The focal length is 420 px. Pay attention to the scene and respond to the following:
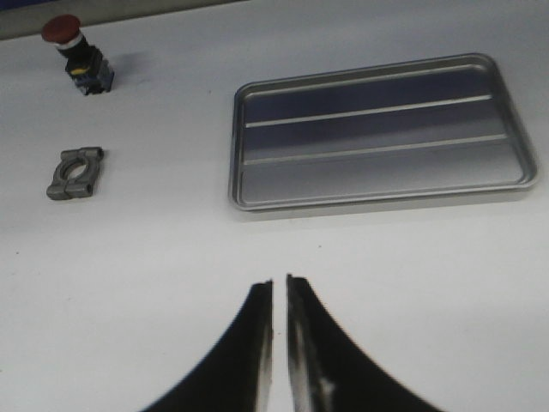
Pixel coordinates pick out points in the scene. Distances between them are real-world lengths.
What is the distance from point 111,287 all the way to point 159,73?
24.3 centimetres

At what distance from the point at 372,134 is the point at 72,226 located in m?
0.272

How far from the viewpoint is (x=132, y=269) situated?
0.336 m

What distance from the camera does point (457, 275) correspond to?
290mm

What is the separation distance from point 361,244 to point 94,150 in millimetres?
260

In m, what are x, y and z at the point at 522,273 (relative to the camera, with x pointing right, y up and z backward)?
(0.167, -0.051, -0.284)

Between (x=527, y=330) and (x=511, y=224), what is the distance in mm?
76

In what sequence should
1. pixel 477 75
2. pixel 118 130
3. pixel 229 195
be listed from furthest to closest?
pixel 118 130, pixel 477 75, pixel 229 195

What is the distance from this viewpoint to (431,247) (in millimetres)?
304

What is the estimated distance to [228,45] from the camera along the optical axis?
46.9 cm

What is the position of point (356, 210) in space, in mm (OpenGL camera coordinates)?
(66, -11, -330)

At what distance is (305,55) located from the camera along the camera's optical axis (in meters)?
0.439

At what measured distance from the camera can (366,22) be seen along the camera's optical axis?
1.474ft

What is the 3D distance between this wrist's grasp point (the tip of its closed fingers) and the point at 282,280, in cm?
19.6

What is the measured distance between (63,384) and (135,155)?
0.200m

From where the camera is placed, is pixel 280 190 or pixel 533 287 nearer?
pixel 533 287

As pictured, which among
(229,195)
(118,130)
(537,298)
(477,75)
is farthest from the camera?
(118,130)

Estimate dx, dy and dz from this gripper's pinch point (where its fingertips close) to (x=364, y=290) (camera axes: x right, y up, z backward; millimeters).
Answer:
(61, -34, -179)

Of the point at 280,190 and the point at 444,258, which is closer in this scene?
the point at 444,258

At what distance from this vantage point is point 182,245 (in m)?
0.341

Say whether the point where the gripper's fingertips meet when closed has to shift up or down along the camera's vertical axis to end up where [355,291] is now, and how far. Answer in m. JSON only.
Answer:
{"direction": "down", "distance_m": 0.035}

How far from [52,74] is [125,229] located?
255 mm

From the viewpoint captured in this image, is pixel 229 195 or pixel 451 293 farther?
pixel 229 195

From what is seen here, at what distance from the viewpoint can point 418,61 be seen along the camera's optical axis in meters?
0.390

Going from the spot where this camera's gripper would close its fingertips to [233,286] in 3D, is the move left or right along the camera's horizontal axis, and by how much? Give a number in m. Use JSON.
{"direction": "left", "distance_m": 0.031}

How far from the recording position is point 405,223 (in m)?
0.318

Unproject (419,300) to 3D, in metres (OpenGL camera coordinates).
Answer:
(0.099, -0.070, -0.285)
